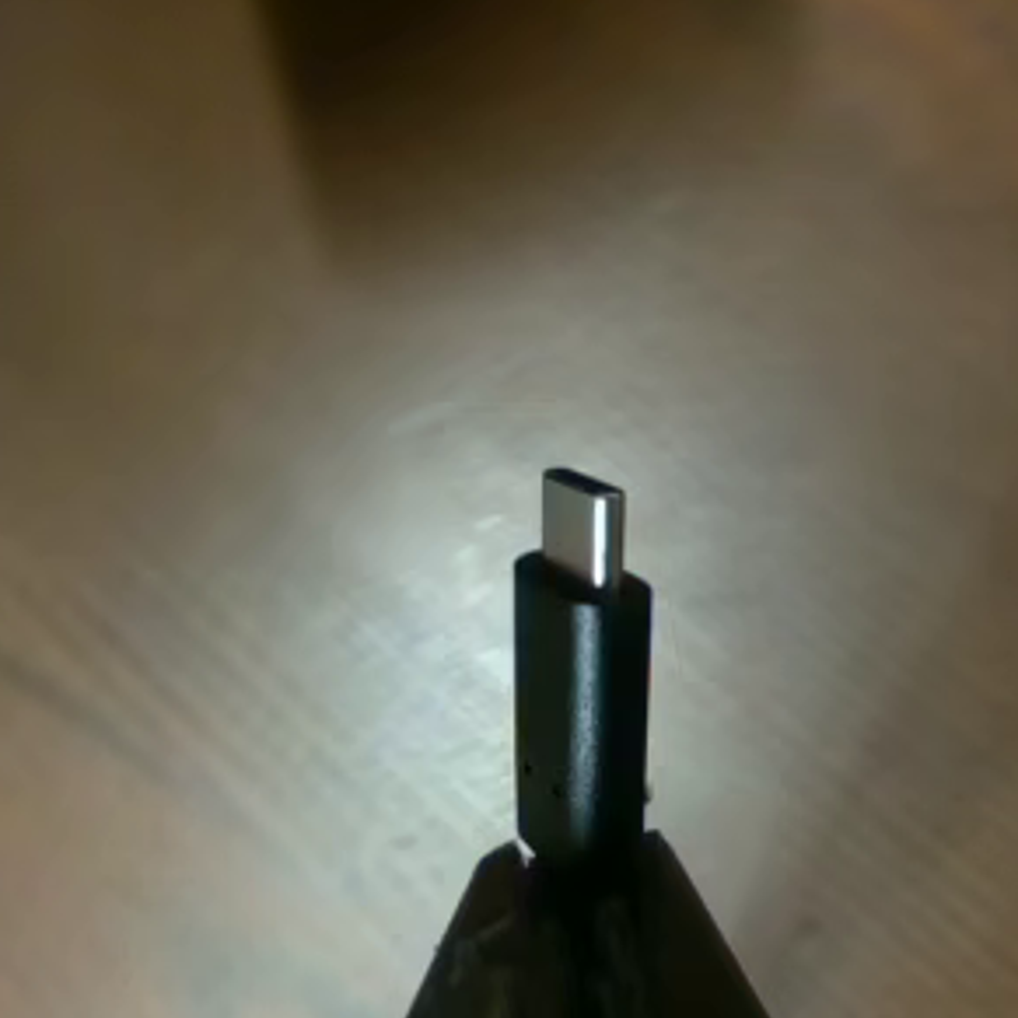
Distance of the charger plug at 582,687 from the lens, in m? approx. 0.083 m
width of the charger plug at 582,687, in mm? approx. 10 mm
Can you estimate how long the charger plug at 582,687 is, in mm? approx. 29 mm
